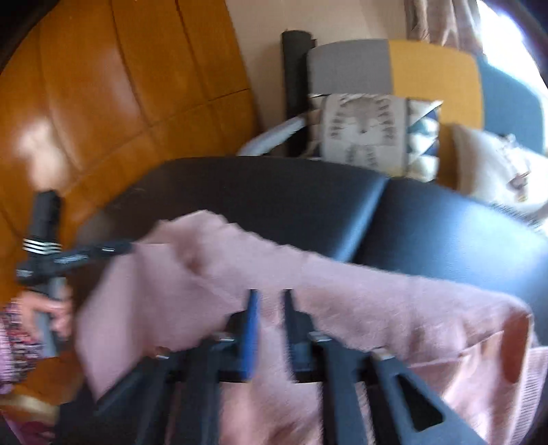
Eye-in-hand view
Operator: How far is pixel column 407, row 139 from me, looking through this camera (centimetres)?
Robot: Looks like 52.5 centimetres.
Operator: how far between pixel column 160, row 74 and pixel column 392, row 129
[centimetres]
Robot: Best guess: 104.0 centimetres.
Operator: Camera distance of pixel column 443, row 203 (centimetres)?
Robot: Looks like 24.9 centimetres.
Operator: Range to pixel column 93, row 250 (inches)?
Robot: 7.1 inches.
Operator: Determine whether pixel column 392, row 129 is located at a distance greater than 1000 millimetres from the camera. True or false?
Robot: False
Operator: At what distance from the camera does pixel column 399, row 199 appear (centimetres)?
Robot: Estimated at 28.2 centimetres.
